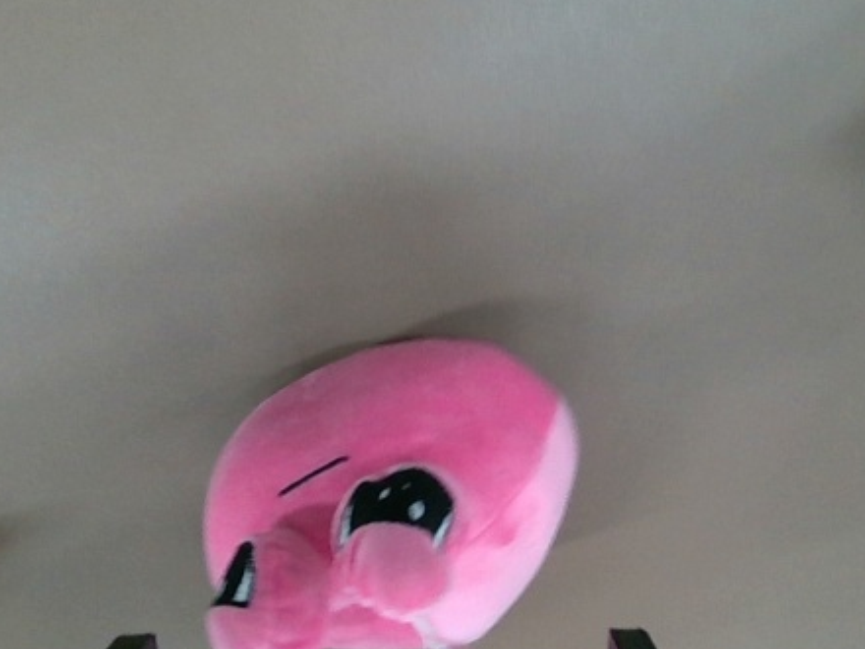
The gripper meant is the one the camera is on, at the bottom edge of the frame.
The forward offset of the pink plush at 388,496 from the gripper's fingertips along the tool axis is 110 millimeters.
